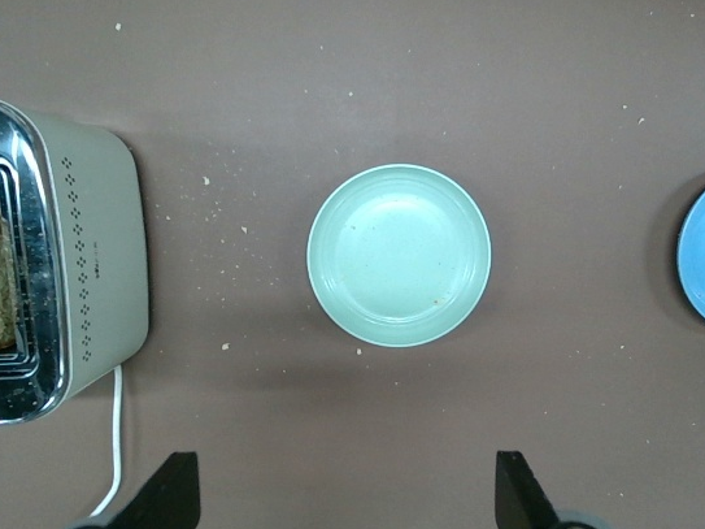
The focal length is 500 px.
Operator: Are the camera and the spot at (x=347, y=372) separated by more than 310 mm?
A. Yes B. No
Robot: A.
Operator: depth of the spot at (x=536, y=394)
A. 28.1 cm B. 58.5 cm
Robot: B.
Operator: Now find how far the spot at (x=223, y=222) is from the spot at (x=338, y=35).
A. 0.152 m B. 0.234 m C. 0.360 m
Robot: B.
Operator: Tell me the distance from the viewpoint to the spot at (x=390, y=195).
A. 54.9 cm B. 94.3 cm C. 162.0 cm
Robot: A.
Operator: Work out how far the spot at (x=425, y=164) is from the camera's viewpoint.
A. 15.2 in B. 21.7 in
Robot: B.
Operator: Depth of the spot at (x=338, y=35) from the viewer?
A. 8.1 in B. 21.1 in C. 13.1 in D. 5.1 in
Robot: B.
